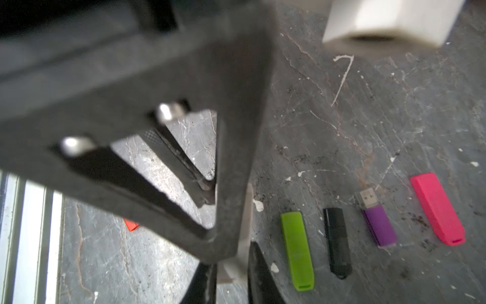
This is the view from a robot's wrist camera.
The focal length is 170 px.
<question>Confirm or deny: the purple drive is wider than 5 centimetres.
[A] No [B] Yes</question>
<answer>A</answer>
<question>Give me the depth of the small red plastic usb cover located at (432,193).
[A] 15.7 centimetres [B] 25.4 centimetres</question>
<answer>A</answer>
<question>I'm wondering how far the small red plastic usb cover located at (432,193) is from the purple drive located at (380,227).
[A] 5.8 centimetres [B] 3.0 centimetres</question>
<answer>A</answer>
